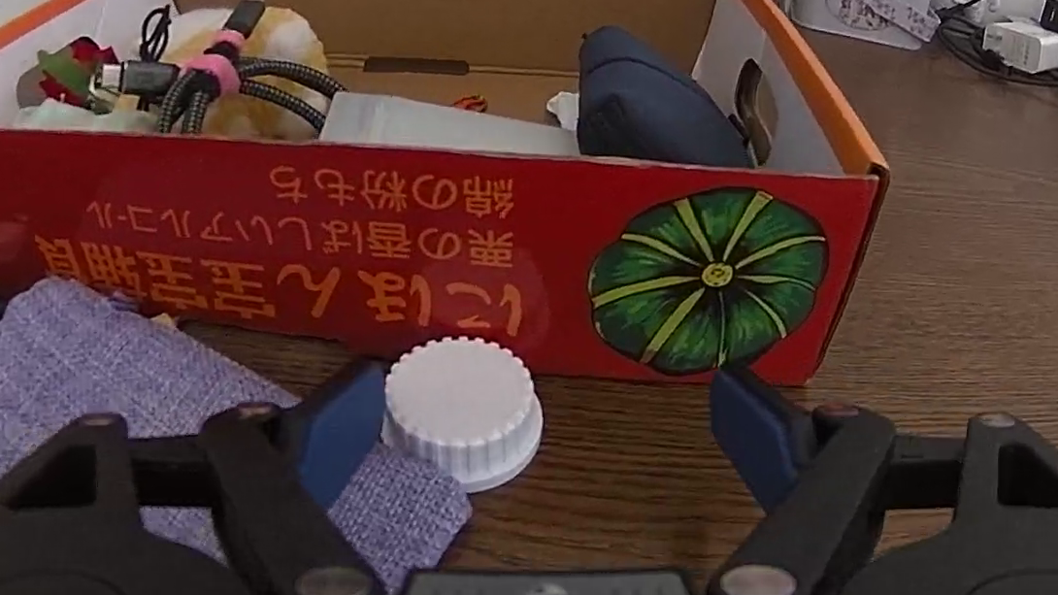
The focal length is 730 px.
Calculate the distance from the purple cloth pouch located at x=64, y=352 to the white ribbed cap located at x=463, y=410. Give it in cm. 11.2 cm
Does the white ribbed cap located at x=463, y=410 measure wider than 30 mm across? yes
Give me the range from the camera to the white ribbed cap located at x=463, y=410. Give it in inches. 6.6 in
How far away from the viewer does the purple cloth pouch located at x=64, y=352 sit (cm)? 16.2 cm
